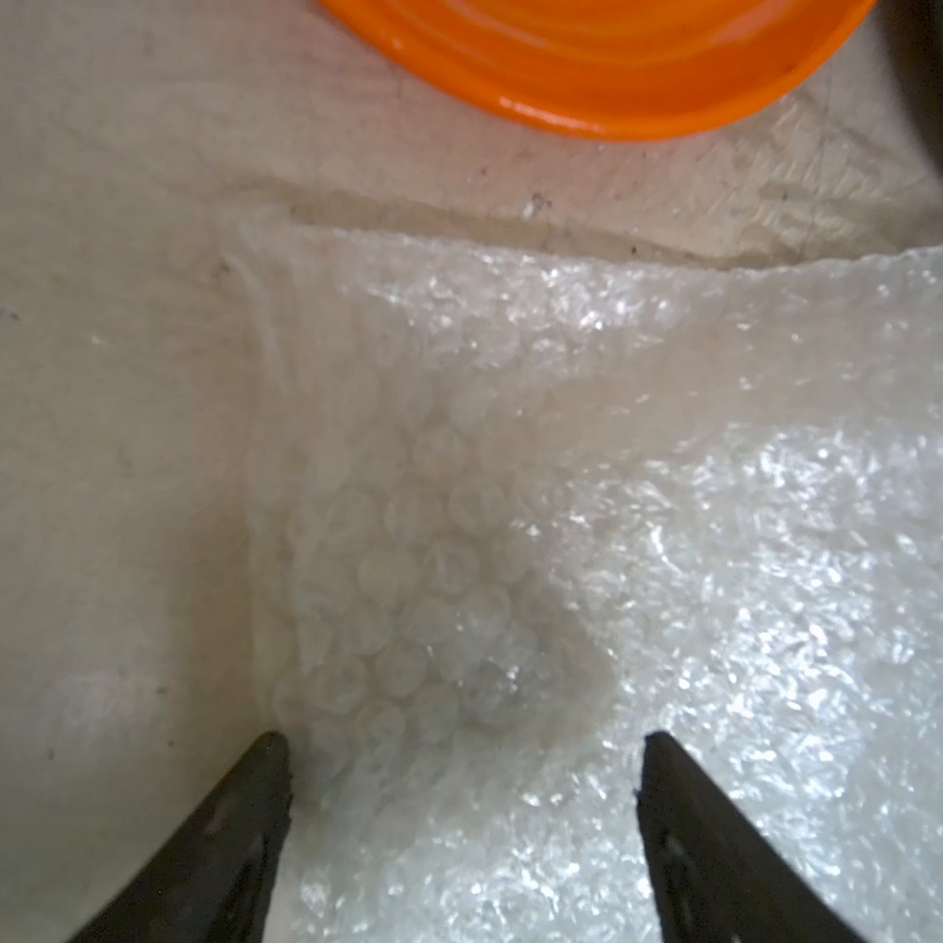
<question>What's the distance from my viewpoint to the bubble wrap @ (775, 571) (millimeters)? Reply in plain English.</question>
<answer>I'd estimate 123 mm.</answer>
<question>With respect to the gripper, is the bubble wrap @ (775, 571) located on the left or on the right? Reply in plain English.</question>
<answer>Should be right.</answer>
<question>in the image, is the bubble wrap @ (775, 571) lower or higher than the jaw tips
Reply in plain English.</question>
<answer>In the image, the bubble wrap @ (775, 571) appears higher than the jaw tips.</answer>
